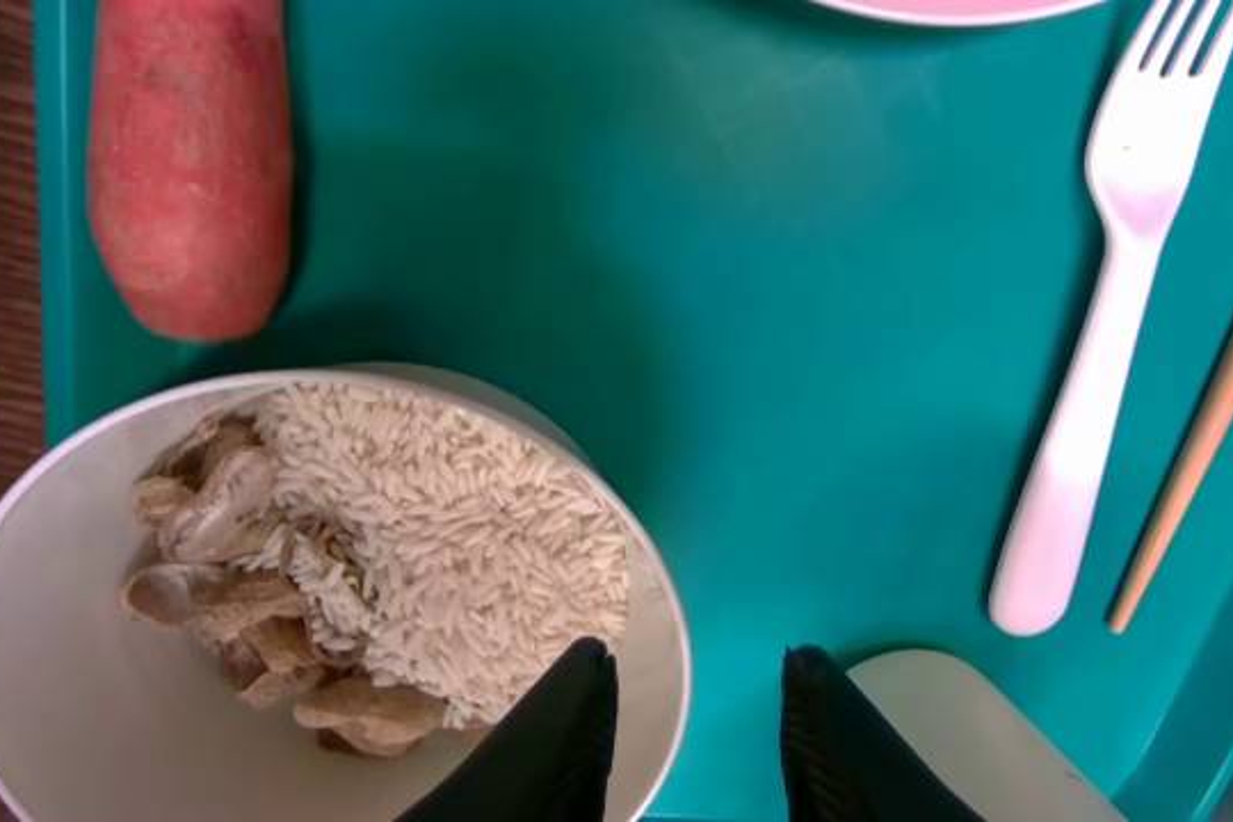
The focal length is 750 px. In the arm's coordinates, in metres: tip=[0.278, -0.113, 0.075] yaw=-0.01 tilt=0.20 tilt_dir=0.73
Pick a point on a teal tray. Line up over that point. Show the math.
Teal tray: pixel (711, 215)
Spot straight below the gripper: (644, 451)
Gap right in the picture ≈ 0.014 m
Gap up in the picture ≈ 0.052 m
Picture right, in the arm's axes = (cos(yaw), sin(yaw)) = (cos(-0.01), sin(-0.01)) = (1.000, -0.010)
Picture up, in the arm's axes = (-sin(yaw), cos(yaw)) = (0.010, 1.000)
Move = gap right × picture right + gap up × picture up = 0.014 × (1.000, -0.010) + 0.052 × (0.010, 1.000) = (0.015, 0.052) m
Goal = tip + move = (0.278, -0.113) + (0.015, 0.052) = (0.293, -0.061) m
Distance to move = √(0.015² + 0.052²) = 0.054 m
Lined up before the move (within 0.02 m)? 0.054 ≥ 0.02, so no
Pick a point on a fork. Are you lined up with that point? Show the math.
Fork: pixel (1158, 101)
Spot straight below the gripper: (644, 451)
Gap right in the picture ≈ 0.107 m
Gap up in the picture ≈ 0.076 m
Picture right, in the arm's axes = (cos(yaw), sin(yaw)) = (cos(-0.01), sin(-0.01)) = (1.000, -0.010)
Picture up, in the arm's axes = (-sin(yaw), cos(yaw)) = (0.010, 1.000)
Move = gap right × picture right + gap up × picture up = 0.107 × (1.000, -0.010) + 0.076 × (0.010, 1.000) = (0.108, 0.075) m
Goal = tip + move = (0.278, -0.113) + (0.108, 0.075) = (0.386, -0.038) m
Distance to move = √(0.108² + 0.075²) = 0.131 m
Lined up (within 0.02 m)? 0.131 ≥ 0.02, so no
